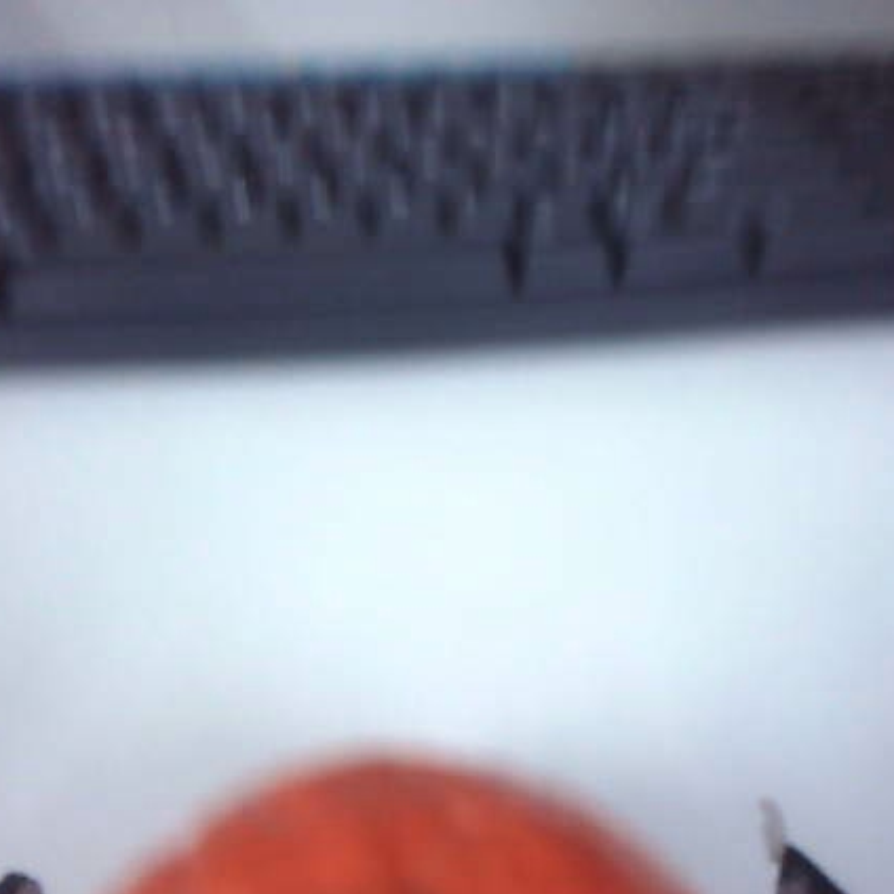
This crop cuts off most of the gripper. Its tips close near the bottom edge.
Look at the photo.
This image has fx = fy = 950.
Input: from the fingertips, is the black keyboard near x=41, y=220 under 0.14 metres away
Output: no
